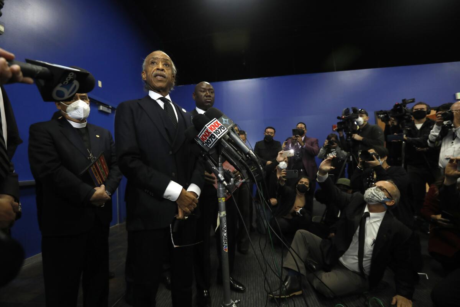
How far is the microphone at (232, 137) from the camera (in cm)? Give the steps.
Opposite edges: (209, 108), (259, 163)
Actual size parallel to the image plane ≈ 31.4 cm
Size in pixels = sqrt((259 - 209)^2 + (163 - 108)^2) = 74 px
Focal length ≈ 220 px
Distance = focal length * actual size / size in pixels = 220 * 31.4 / 74 = 93.4 cm
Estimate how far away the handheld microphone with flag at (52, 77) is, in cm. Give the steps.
Opposite edges: (9, 64), (95, 81)
Actual size parallel to the image plane ≈ 23.2 cm
Size in pixels = sqrt((95 - 9)^2 + (81 - 64)^2) = 88 px
Distance = focal length * actual size / size in pixels = 220 * 23.2 / 88 = 58.0 cm
